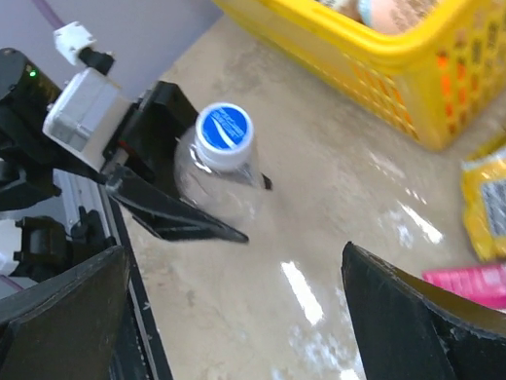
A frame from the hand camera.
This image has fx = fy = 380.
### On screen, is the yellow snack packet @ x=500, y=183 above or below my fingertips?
In the image, the yellow snack packet @ x=500, y=183 is above the fingertips.

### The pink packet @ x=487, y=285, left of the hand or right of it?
That's right.

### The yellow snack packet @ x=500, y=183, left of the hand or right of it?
That's right.

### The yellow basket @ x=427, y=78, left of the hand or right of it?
That's right.

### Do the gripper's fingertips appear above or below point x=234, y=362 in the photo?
The gripper's fingertips appear above point x=234, y=362 in the photo.

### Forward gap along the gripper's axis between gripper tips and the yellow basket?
The yellow basket: 14.7 centimetres.

